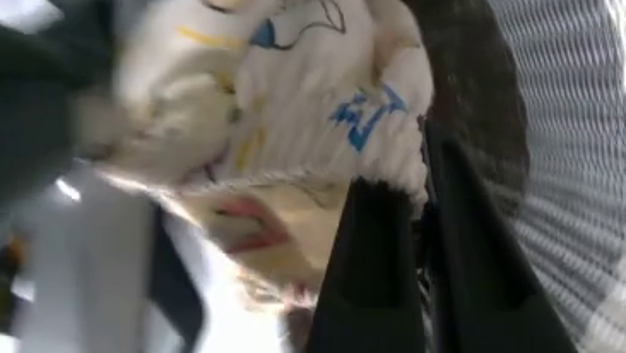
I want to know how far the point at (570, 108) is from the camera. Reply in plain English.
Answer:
The point at (570, 108) sits 0.492 metres from the camera.
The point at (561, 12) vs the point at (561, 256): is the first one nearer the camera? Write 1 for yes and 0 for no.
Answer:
1
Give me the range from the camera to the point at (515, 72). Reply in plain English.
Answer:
In this image, the depth of the point at (515, 72) is roughly 0.561 metres.
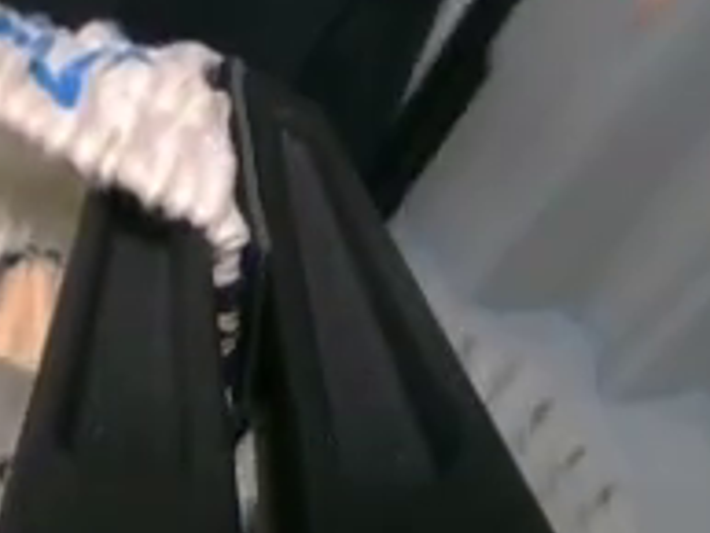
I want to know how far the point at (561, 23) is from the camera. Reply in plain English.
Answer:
The point at (561, 23) sits 1.303 metres from the camera.
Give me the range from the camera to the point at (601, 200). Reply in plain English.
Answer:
In this image, the depth of the point at (601, 200) is roughly 1.445 metres.
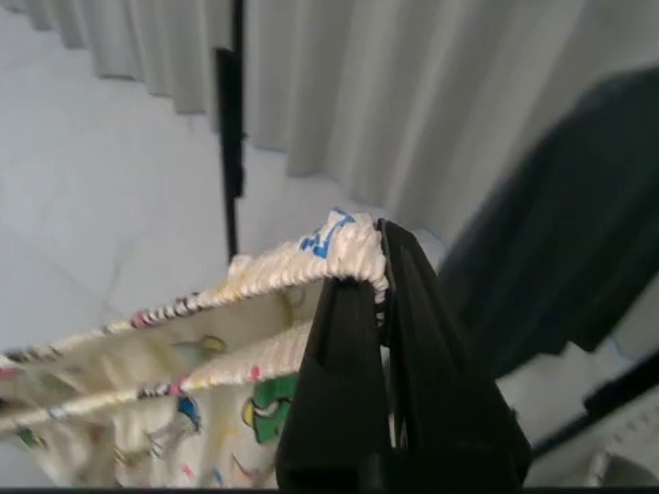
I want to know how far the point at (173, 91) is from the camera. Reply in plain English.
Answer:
The point at (173, 91) sits 1.654 metres from the camera.
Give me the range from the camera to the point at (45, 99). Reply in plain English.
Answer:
In this image, the depth of the point at (45, 99) is roughly 1.651 metres.
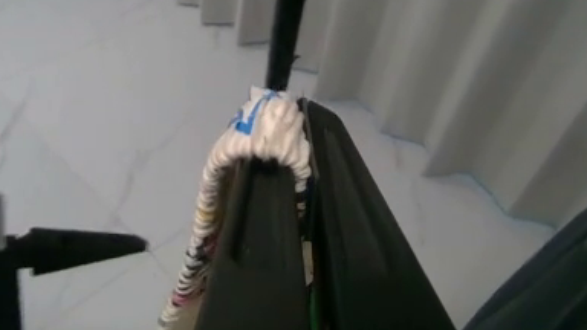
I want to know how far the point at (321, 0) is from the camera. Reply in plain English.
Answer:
The point at (321, 0) sits 1.439 metres from the camera.
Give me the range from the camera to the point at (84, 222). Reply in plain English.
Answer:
In this image, the depth of the point at (84, 222) is roughly 1.174 metres.
